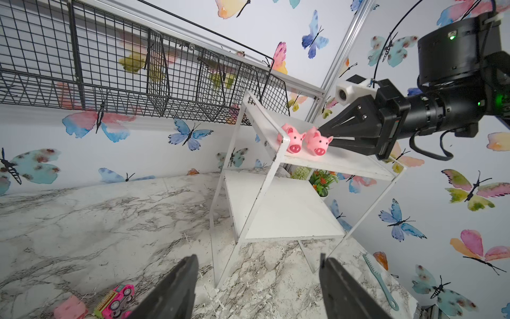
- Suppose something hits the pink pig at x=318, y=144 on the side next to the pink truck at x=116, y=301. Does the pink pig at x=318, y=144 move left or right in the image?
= right
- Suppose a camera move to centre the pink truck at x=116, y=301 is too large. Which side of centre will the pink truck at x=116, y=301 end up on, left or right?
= right
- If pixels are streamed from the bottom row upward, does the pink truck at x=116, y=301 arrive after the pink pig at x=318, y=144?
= no
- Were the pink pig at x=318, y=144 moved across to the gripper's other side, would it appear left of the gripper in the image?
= yes
